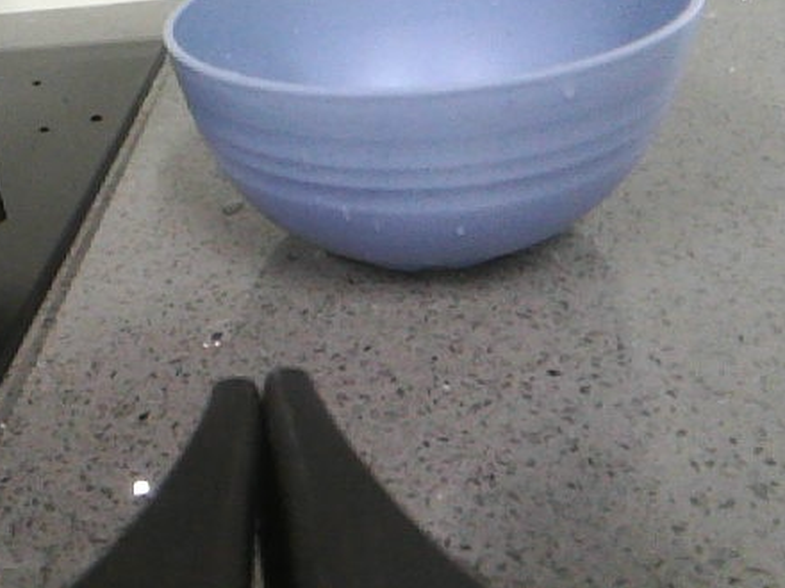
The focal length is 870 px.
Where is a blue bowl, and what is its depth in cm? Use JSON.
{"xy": [439, 93], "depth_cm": 18.9}
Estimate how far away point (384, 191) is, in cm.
20.9
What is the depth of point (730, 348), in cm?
21.7
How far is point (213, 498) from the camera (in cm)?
8.2
